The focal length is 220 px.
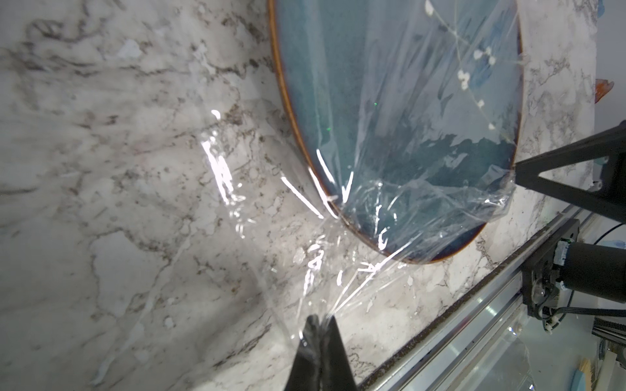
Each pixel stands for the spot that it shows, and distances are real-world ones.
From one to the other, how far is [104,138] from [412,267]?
19.3cm

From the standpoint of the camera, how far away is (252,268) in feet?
0.362

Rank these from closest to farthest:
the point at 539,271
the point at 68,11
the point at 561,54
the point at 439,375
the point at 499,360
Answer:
the point at 68,11
the point at 439,375
the point at 499,360
the point at 539,271
the point at 561,54

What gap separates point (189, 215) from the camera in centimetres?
9.5

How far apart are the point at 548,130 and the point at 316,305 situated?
0.395 meters

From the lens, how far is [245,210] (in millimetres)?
107

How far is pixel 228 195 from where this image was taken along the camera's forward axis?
0.102 m

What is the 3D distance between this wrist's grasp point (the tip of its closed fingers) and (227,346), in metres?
0.048

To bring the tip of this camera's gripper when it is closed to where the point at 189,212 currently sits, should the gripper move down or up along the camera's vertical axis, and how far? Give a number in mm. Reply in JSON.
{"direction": "up", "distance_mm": 45}

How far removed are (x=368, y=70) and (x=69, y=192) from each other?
5.33 inches

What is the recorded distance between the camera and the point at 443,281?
198mm

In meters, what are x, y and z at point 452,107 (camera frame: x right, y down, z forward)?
(0.096, -0.061, 0.154)

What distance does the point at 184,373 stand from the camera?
98mm

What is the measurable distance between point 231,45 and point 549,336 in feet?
1.806

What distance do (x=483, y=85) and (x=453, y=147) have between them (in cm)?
5.2

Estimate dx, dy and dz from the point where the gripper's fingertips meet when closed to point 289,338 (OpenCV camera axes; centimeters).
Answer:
(-1.5, 2.2, 2.8)

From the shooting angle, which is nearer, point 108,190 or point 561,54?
point 108,190

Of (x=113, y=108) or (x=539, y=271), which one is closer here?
(x=113, y=108)

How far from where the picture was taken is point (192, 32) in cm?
9.1

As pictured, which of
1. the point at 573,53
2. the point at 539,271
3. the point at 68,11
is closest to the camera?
the point at 68,11

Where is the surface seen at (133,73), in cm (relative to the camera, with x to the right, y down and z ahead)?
(-6.9, -4.5, 8.3)

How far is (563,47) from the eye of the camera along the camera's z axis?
31.3 centimetres

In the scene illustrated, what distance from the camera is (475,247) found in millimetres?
222

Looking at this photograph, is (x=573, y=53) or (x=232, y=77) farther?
(x=573, y=53)

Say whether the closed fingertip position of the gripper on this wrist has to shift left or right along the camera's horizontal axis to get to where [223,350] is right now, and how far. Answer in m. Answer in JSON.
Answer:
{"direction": "left", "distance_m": 0.045}

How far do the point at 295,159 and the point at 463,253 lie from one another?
0.191 meters

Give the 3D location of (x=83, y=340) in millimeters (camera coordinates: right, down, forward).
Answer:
(-87, 49, 81)
